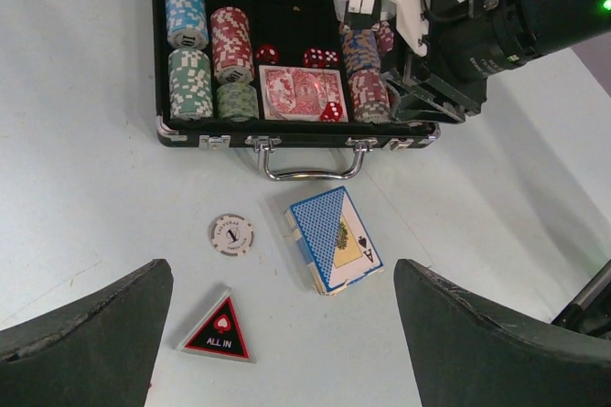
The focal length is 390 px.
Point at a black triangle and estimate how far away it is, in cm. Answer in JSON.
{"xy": [213, 340], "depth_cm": 33.6}
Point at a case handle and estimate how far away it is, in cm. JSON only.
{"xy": [262, 145], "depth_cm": 37.4}
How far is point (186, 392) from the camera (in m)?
0.325
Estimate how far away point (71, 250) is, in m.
0.334
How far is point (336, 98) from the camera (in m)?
0.419
